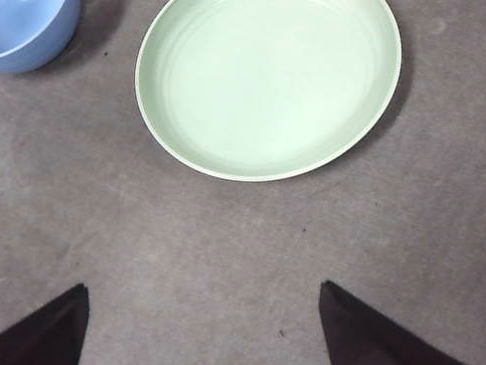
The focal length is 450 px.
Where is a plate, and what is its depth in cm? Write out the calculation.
Location: (267, 64)
Edge pixels: (135, 89), (400, 45)
Size in pixels = √((400 − 135)² + (89 − 45)²) = 269 px
Actual size ≈ 20.0 cm
Depth = focal length × actual size / size in pixels = 450 × 20.0 / 269 = 33.5 cm
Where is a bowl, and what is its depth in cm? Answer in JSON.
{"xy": [8, 8], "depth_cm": 44.9}
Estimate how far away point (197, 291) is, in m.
0.32
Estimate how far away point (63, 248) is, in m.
0.35
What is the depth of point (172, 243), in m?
0.33
